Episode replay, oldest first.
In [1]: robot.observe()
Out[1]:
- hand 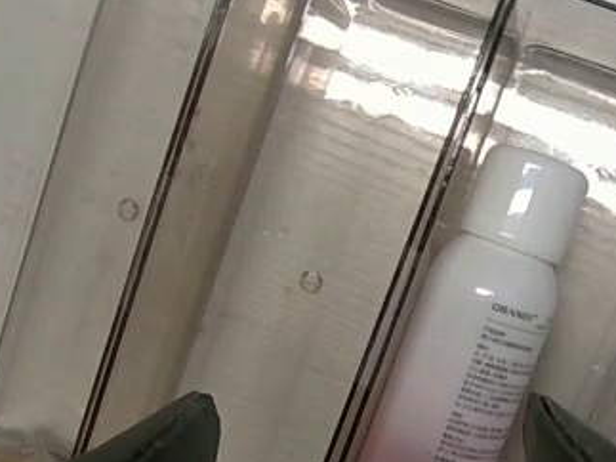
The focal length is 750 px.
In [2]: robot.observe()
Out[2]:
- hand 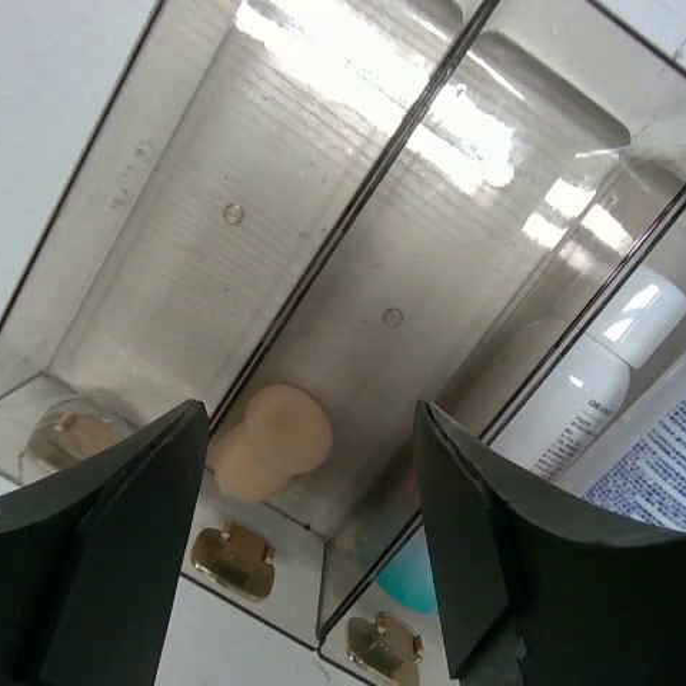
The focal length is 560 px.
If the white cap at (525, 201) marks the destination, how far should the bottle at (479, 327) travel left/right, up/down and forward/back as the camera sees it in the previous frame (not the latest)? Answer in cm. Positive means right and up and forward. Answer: (1, 4, 0)
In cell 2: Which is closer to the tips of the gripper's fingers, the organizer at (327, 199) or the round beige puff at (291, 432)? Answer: round beige puff
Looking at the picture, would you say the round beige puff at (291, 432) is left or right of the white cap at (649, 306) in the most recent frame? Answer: left
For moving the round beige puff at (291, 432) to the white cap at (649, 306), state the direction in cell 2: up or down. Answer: up
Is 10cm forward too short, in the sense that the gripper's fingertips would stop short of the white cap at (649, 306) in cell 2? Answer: no
